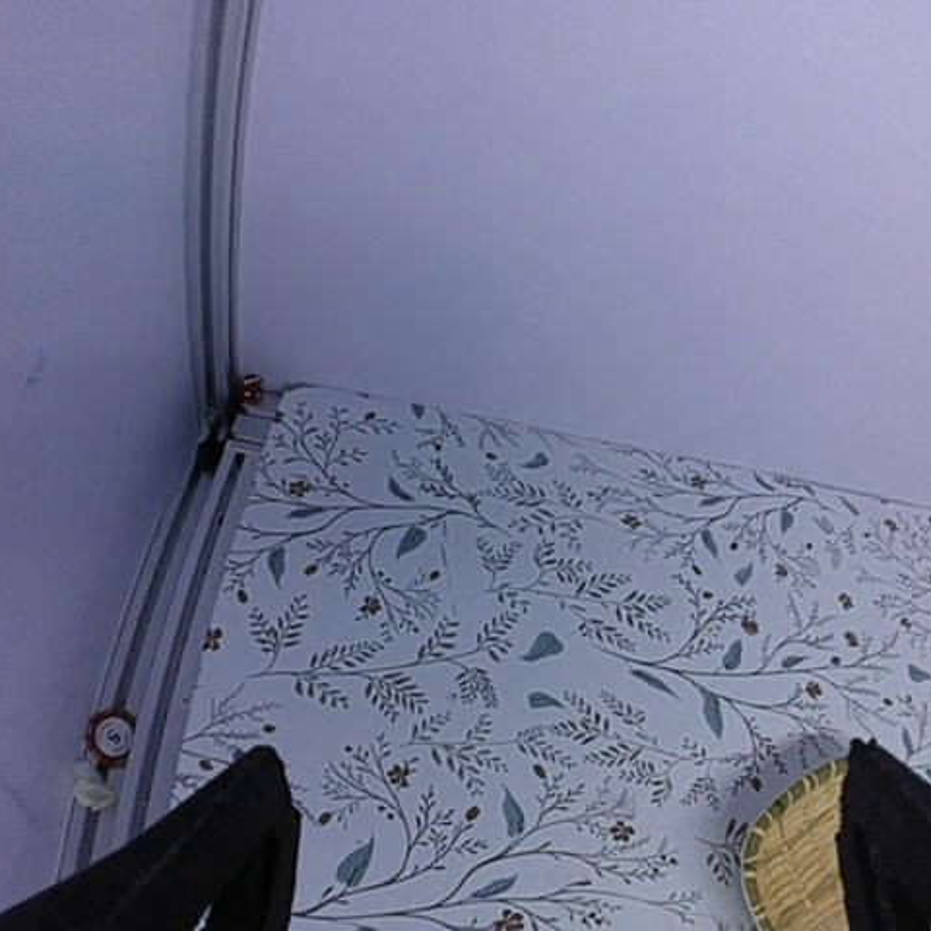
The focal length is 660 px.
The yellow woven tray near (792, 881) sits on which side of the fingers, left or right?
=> right
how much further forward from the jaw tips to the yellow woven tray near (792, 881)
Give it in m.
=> 0.136
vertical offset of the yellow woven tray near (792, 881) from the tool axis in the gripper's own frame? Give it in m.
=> down by 0.311
